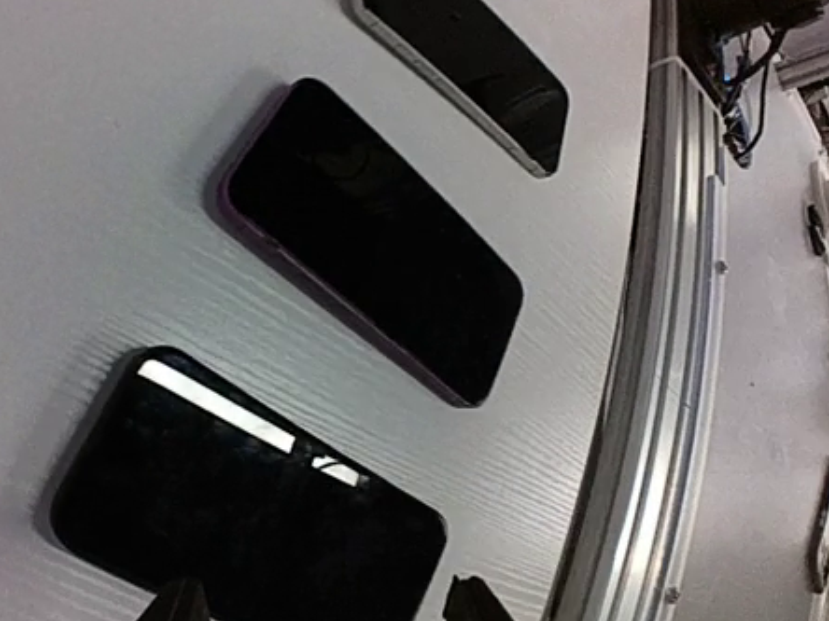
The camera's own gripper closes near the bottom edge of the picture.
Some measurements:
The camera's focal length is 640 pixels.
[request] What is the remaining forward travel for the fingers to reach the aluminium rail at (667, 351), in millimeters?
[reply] 246 mm
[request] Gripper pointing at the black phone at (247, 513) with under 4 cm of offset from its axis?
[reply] No
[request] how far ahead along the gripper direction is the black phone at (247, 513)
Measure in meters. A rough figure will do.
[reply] 0.09 m
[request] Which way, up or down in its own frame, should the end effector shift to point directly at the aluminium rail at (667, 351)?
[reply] Down
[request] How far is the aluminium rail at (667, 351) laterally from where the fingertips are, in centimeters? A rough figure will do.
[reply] 21 cm to the right
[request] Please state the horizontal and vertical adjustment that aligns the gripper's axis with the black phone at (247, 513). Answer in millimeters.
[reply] 26 mm to the left, 67 mm down
